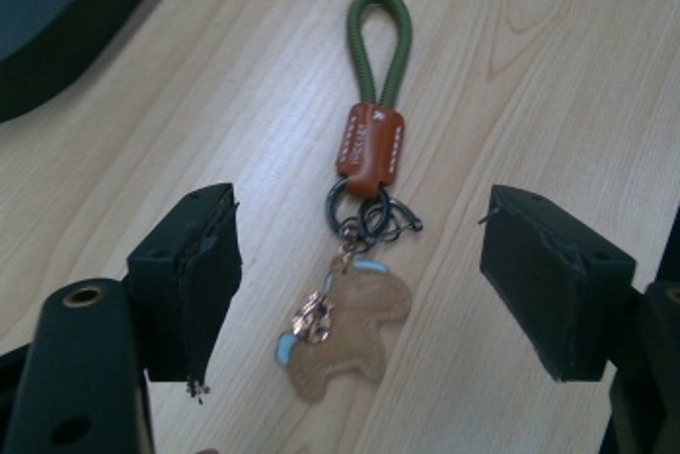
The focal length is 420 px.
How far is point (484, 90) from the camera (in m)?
0.20
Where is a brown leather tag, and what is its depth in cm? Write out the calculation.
Position in the image: (373, 135)
Opposite edges: (358, 196), (382, 108)
Span in the image = √((382 - 358)² + (196 - 108)²) = 91 px
True span ≈ 4.0 cm
Distance = focal length × true span / span in the image = 420 × 4.0 / 91 = 18.5 cm
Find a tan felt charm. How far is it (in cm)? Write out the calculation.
Position in the image: (367, 293)
Opposite edges: (319, 400), (381, 266)
Span in the image = √((381 - 319)² + (400 - 266)²) = 148 px
True span ≈ 5.7 cm
Distance = focal length × true span / span in the image = 420 × 5.7 / 148 = 16.2 cm
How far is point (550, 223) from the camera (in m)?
0.09
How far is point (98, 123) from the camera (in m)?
0.19
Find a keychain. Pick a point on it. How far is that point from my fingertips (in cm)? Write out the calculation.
Where the fingertips would meet: at (354, 202), depth ≈ 10.8 cm
Keychain: at (330, 343), depth ≈ 16.4 cm
Ahead = object depth - fingertip depth = 16.4 - 10.8 = 5.6 cm
Right of the fingertips ≈ -0.7 cm
Down from the fingertips ≈ 5.3 cm
Distance = √(ahead² + right² + down²) = √(5.6² + (-0.7)² + 5.3²) = 7.7 cm
